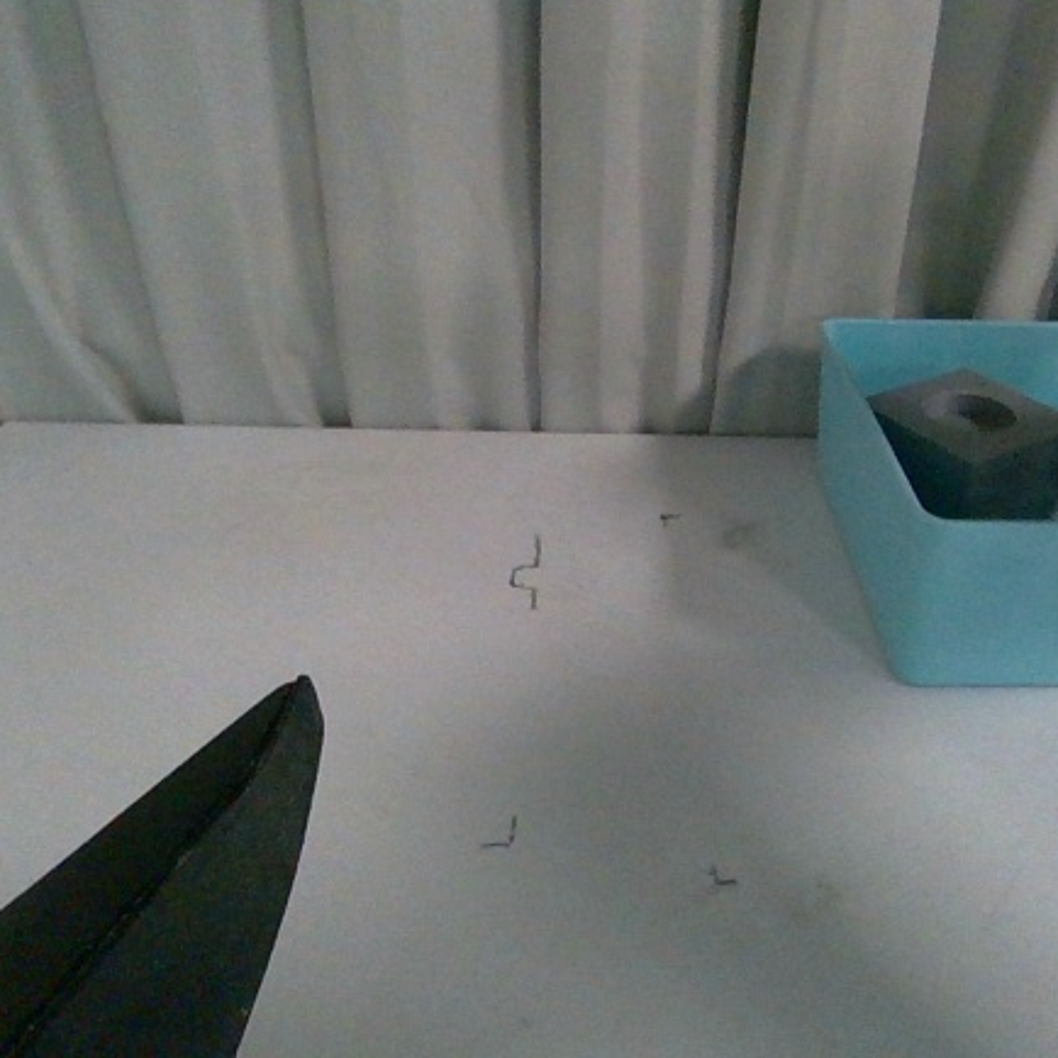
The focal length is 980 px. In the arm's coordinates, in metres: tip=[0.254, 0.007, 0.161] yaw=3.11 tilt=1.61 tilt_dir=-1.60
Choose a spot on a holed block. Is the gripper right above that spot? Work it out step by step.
Holed block: at (986, 449)
Spot straight below the gripper: below the picture
Gap right in the picture ≈ 0.194 m
Gap up in the picture ≈ 0.378 m
Picture right, in the arm's axes = (cos(yaw), sin(yaw)) = (cos(3.11), sin(3.11)) = (-1.000, 0.032)
Picture up, in the arm's axes = (-sin(yaw), cos(yaw)) = (-0.032, -1.000)
Move = gap right * picture right + gap up * picture up = 0.194 * (-1.000, 0.032) + 0.378 * (-0.032, -1.000) = (-0.206, -0.372) m
New position = tip + move = (0.254, 0.007) + (-0.206, -0.372) = (0.048, -0.365) m
Distance to move = sqrt((-0.206)^2 + (-0.372)^2) = 0.425 m
Lined up (within 0.02 m)? 0.425 >= 0.02, so no
